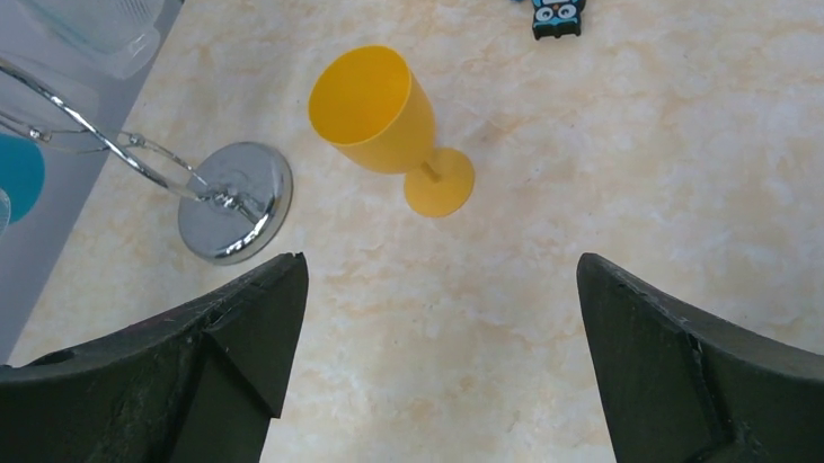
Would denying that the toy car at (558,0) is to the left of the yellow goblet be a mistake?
no
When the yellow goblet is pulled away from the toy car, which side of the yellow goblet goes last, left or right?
right
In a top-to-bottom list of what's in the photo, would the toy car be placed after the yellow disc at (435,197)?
no
